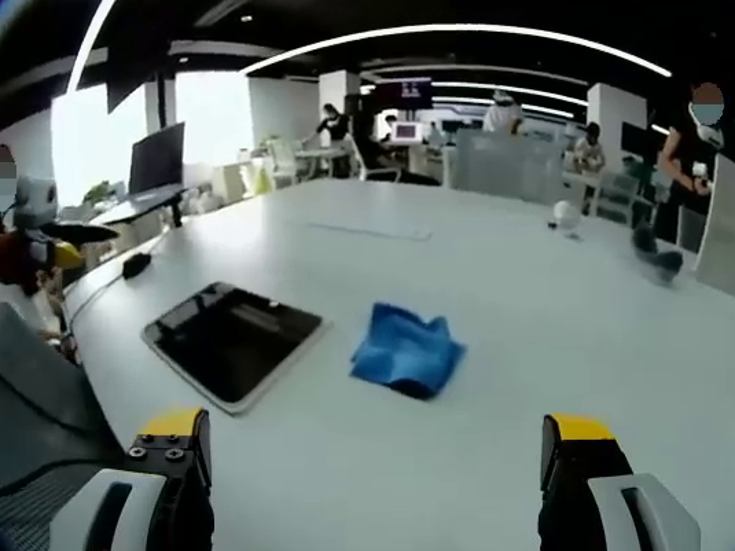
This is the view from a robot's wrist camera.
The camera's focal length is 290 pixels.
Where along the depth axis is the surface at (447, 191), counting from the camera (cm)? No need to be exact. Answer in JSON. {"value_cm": 104}
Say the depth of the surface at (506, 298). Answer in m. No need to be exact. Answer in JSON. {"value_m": 0.38}
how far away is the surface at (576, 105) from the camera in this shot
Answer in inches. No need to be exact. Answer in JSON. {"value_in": 157}
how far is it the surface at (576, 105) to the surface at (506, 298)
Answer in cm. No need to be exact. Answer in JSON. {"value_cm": 647}
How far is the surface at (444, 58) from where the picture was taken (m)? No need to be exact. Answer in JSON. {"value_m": 4.30}
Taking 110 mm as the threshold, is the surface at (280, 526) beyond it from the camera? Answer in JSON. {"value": true}
